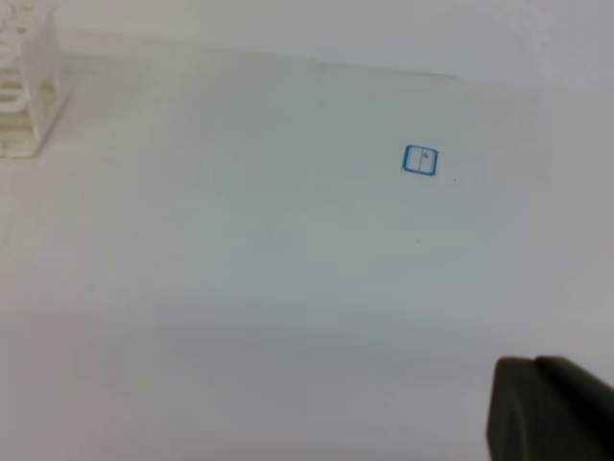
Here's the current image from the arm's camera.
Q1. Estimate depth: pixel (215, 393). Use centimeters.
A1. 27.2 cm

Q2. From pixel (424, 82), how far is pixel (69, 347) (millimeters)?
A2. 392 mm

